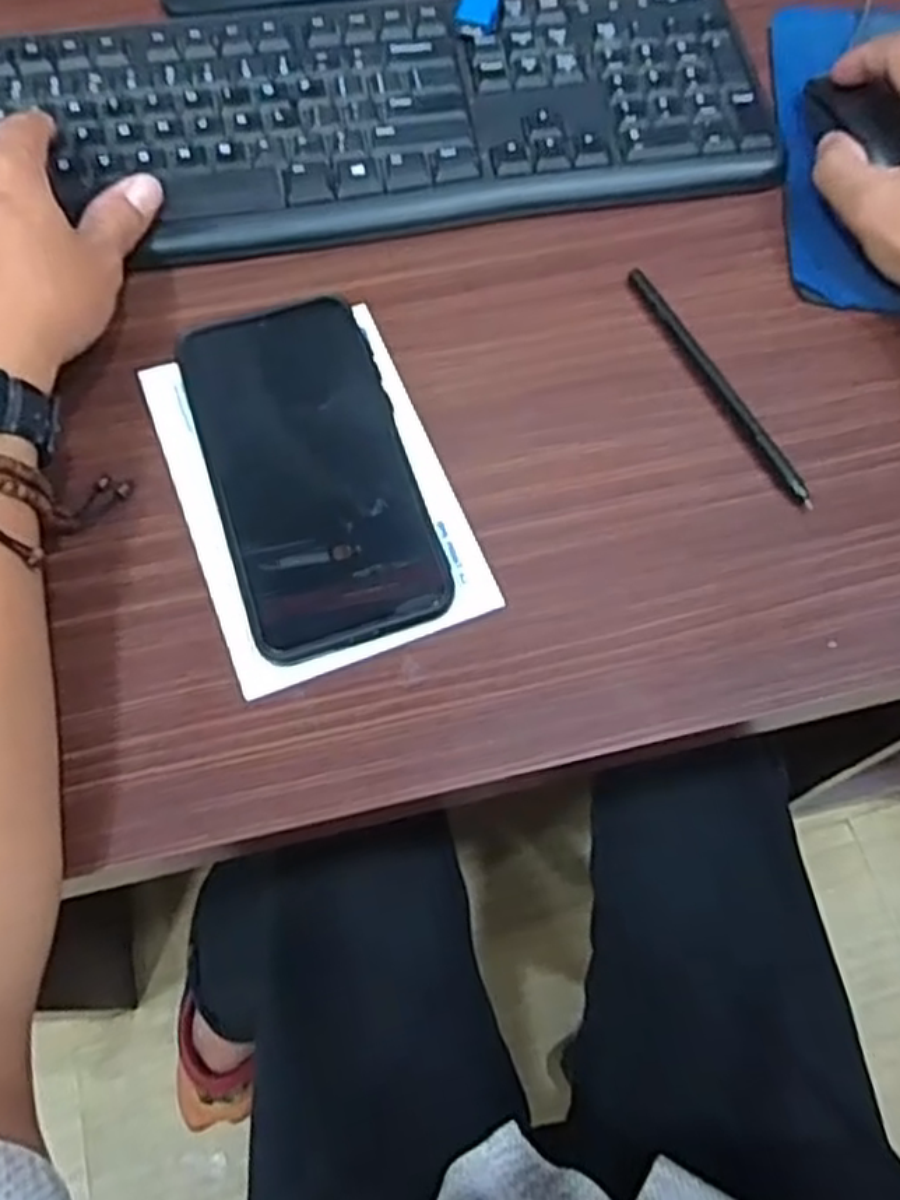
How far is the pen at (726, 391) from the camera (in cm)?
39.7
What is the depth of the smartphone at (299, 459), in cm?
37.5
